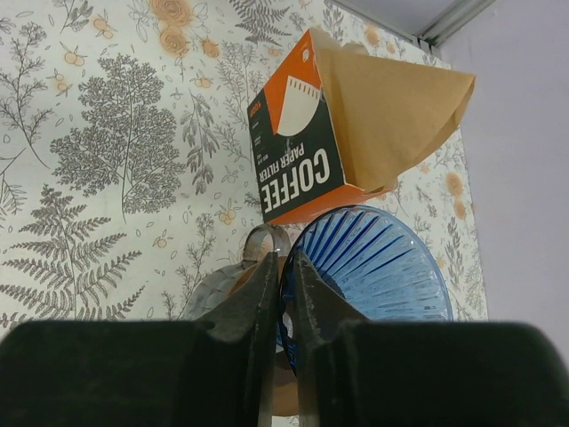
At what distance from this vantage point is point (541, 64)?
484mm

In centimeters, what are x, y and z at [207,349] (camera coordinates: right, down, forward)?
(-1.0, 1.6, 4.2)

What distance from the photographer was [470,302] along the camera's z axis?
49.0 centimetres

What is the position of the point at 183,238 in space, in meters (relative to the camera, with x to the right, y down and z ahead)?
(-0.094, 0.020, 0.315)

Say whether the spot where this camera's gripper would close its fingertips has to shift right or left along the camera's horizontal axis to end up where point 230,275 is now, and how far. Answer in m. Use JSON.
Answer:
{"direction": "left", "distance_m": 0.047}

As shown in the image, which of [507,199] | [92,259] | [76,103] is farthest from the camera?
[507,199]

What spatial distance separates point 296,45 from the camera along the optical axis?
287 millimetres

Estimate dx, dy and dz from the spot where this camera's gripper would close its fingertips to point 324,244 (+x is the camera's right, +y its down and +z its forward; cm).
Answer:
(1.9, -0.7, 1.8)

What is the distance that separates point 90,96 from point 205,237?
0.527 feet

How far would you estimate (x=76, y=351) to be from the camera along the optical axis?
0.032 meters

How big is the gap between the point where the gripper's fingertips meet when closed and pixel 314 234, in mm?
20

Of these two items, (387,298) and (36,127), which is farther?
(36,127)

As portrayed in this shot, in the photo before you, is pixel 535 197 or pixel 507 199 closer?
pixel 535 197

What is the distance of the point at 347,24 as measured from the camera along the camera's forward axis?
0.503 metres

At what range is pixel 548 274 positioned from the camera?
17.54 inches

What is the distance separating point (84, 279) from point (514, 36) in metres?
0.648

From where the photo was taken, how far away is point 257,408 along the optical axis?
7.2cm

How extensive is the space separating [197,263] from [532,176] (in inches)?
18.12

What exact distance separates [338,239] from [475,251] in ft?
1.448

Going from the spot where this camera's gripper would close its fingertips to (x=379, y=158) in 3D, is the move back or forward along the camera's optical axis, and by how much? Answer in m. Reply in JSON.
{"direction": "forward", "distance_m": 0.092}

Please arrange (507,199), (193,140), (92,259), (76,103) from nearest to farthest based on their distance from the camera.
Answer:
(92,259)
(76,103)
(193,140)
(507,199)

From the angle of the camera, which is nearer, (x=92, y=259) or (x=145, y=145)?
(x=92, y=259)

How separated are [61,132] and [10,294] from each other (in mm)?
133

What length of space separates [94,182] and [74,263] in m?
0.068

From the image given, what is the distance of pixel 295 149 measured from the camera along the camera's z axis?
30.5cm

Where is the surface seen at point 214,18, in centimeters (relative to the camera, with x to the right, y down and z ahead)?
(-8.3, -22.4, 39.0)

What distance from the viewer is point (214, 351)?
43 mm
